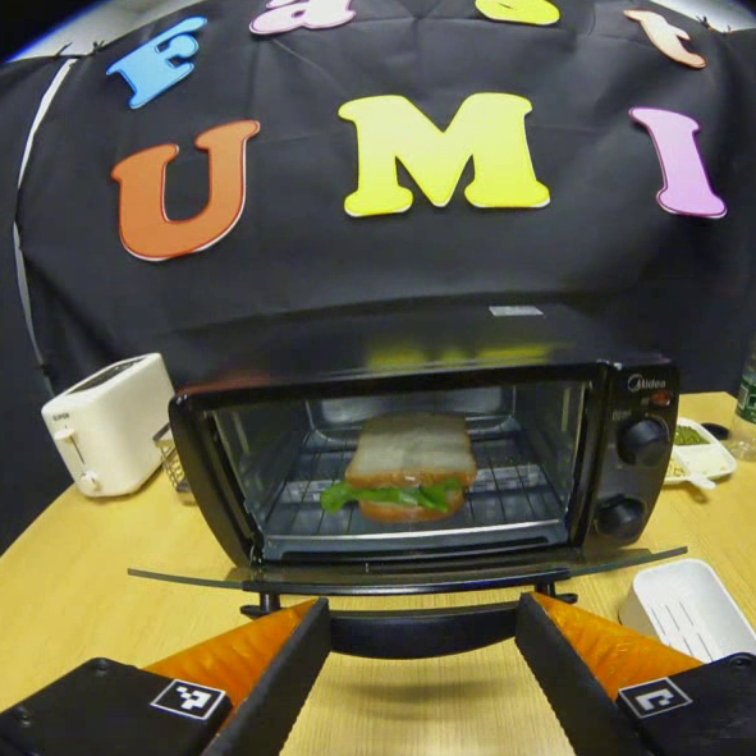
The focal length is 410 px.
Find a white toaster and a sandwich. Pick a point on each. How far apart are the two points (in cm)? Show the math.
White toaster: pixel (106, 412), depth ≈ 37.7 cm
Sandwich: pixel (413, 470), depth ≈ 29.5 cm
Difference in the image plane ≈ 37.8 cm
Depth difference = 37.7 - 29.5 = 8.2 cm
Distance = √(difference in the image plane² + depth difference²) = √(37.8² + 8.2²) = 38.7 cm
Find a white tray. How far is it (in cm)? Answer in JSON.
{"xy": [681, 608], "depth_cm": 23.5}
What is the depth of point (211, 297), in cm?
58.1
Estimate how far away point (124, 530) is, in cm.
35.9
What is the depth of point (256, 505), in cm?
29.3
